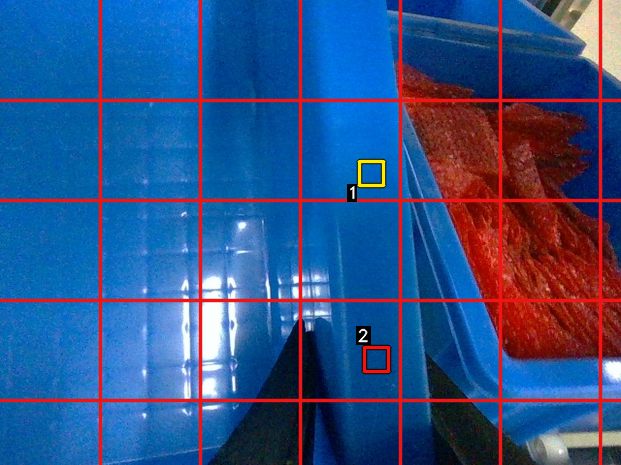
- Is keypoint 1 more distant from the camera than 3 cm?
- yes
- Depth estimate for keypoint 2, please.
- 6.6 cm
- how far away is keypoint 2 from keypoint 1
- 3.2 cm
